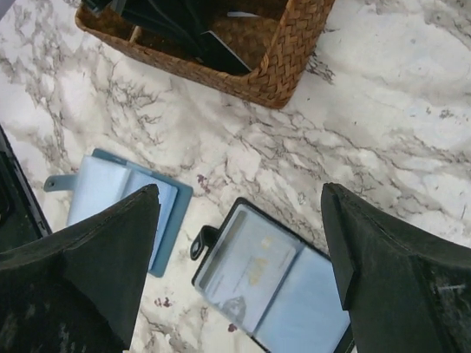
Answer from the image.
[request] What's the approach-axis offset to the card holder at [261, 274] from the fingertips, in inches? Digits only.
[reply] 1.2
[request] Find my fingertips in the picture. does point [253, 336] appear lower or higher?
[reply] lower
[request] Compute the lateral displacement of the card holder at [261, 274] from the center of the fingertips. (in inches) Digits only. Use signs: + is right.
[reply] 0.5
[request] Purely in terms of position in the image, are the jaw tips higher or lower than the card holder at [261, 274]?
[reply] higher
